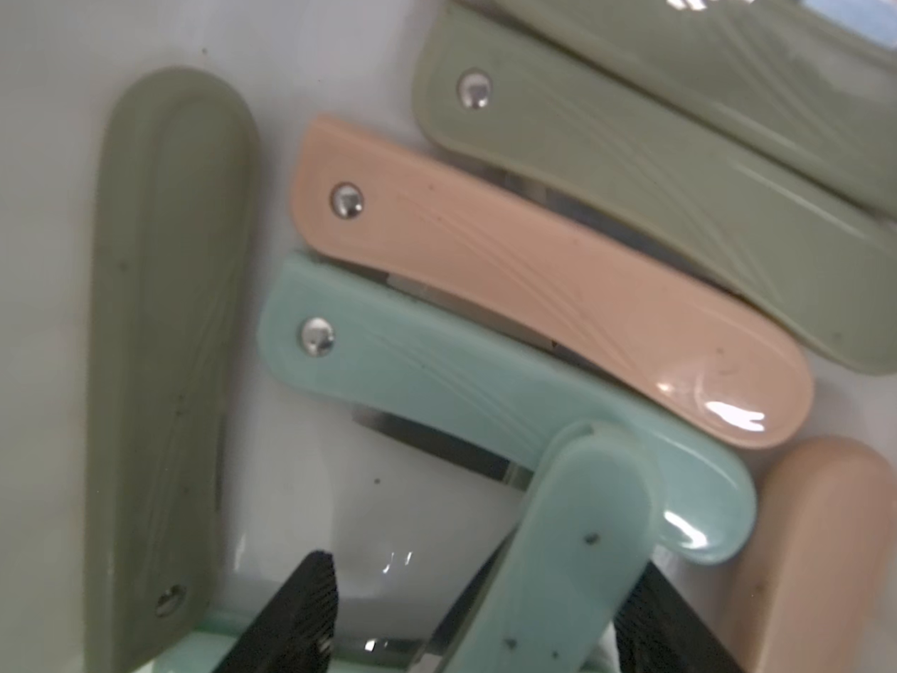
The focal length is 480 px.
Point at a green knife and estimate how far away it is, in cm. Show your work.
Location: (168, 350)
Edges: (138, 668), (188, 68)
Span in the image = sqrt((188 - 138)**2 + (668 - 68)**2) = 602 px
Actual span ~ 9.8 cm
Distance from the camera = focal length * actual span / span in the image = 480 * 9.8 / 602 = 7.8 cm
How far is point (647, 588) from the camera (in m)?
0.08
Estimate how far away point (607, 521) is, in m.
0.07
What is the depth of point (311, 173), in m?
0.08
